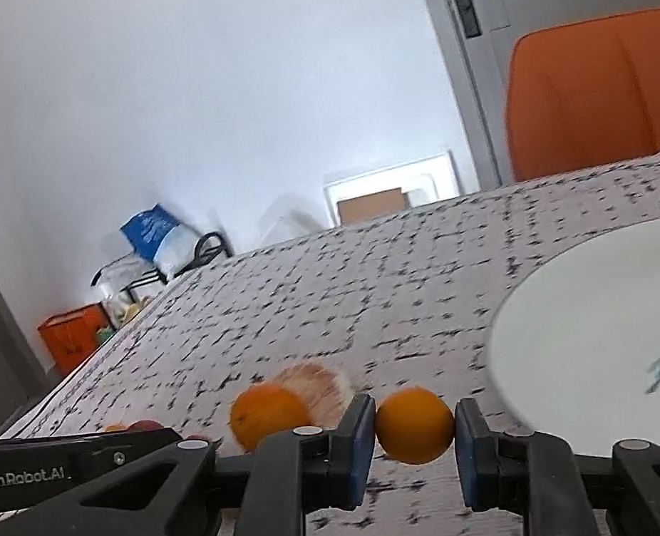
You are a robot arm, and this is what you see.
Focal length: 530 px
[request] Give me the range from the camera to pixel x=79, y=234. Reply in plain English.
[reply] The distance from the camera to pixel x=79, y=234 is 8 feet.
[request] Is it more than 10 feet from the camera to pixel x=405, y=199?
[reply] no
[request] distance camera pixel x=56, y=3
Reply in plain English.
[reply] Measured from the camera, pixel x=56, y=3 is 6 feet away.
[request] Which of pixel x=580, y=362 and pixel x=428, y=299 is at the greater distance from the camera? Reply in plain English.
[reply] Between pixel x=428, y=299 and pixel x=580, y=362, the one that lies farther from the camera is pixel x=428, y=299.
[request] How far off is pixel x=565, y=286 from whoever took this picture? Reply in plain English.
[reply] Relative to the camera, pixel x=565, y=286 sits at a depth of 1 foot.
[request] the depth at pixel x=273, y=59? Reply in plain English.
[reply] Pixel x=273, y=59 sits 6 feet from the camera.
